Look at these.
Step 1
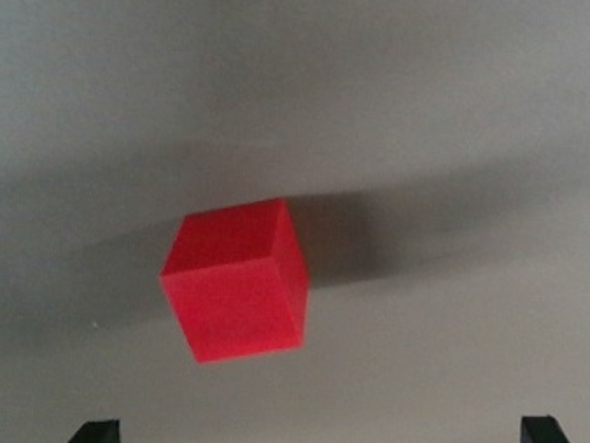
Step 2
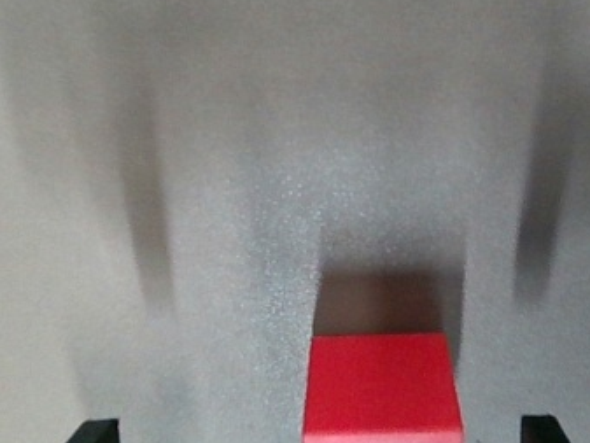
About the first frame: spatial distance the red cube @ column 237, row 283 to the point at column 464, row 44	0.095 metres.
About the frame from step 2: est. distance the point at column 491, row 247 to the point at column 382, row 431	0.051 metres.
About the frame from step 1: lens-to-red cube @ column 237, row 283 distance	0.199 metres.
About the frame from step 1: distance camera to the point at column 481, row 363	0.253 metres.
